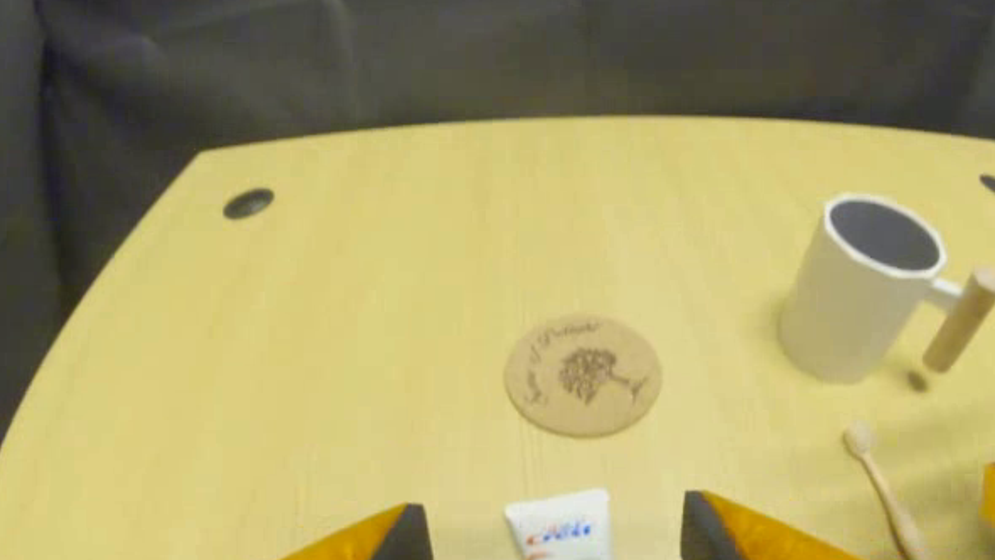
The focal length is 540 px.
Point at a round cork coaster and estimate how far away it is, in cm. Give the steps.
Pixel: (580, 375)
Opposite edges: (505, 376), (660, 376)
Size in pixels = 660 - 505 = 155 px
Physical size ≈ 9.7 cm
Distance from the camera = focal length × physical size / size in pixels = 540 × 9.7 / 155 = 33.8 cm
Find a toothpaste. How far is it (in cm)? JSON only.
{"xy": [557, 527], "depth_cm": 24.0}
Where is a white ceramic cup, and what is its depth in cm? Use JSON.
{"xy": [879, 274], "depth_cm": 25.7}
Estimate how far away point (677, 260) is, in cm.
42.4
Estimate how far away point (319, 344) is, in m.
0.351
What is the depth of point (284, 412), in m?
0.305
